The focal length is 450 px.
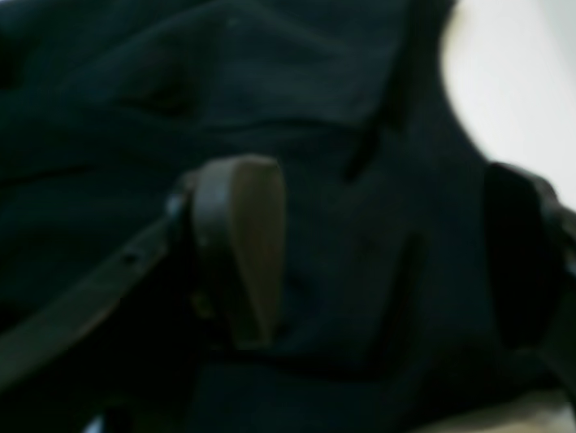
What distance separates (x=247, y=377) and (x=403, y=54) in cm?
14.9

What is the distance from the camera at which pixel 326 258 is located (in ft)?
0.521

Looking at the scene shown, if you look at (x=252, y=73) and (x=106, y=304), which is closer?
(x=106, y=304)

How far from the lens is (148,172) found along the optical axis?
0.196m

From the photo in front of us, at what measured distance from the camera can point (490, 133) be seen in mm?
191

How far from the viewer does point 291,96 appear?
195mm

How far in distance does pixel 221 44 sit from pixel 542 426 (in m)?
0.206

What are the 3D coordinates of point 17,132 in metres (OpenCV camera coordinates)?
(-0.110, -0.035, 0.213)

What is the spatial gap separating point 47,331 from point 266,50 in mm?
171

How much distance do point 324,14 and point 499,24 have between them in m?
0.094

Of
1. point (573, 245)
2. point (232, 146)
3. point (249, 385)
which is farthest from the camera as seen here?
point (232, 146)

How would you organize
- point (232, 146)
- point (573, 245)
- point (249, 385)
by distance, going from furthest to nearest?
point (232, 146)
point (249, 385)
point (573, 245)

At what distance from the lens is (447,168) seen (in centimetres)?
16.6

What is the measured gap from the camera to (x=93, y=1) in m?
0.243

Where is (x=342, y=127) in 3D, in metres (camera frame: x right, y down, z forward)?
(0.023, -0.036, 0.181)

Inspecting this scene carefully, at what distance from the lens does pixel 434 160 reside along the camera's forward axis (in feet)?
0.555

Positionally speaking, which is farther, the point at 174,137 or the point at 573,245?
the point at 174,137

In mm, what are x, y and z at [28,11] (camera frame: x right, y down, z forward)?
(-121, -98, 244)

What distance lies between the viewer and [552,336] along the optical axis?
0.077 meters

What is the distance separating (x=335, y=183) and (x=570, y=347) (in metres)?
0.113

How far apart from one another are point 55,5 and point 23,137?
0.076m

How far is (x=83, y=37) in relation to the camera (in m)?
0.236
